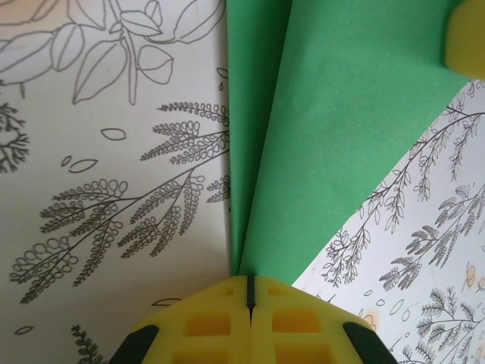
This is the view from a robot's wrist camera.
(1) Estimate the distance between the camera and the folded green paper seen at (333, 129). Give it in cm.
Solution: 8.5 cm
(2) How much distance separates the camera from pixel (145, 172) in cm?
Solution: 7.6 cm
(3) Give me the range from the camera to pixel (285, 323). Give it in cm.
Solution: 7.1 cm
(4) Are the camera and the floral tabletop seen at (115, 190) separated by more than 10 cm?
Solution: nope
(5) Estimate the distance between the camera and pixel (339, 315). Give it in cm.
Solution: 6.6 cm
